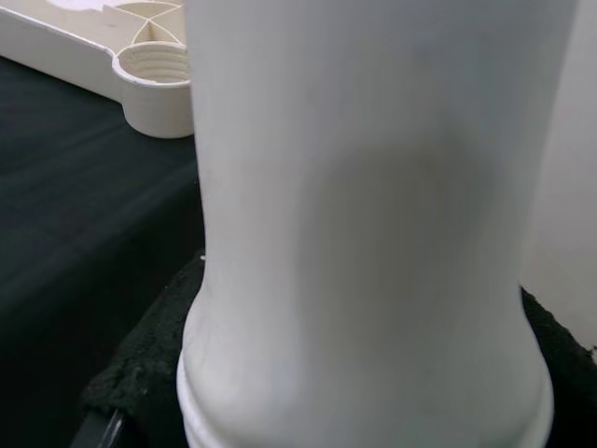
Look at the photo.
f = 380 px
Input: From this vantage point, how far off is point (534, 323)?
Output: 6.7 centimetres
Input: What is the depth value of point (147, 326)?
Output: 6.5 centimetres
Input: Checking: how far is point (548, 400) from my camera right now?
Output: 6.2 centimetres
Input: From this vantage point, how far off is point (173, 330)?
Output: 6.4 centimetres
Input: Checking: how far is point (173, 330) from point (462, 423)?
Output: 4.7 centimetres
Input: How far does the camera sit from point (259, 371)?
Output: 5.5 centimetres
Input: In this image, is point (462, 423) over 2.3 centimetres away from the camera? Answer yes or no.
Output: yes
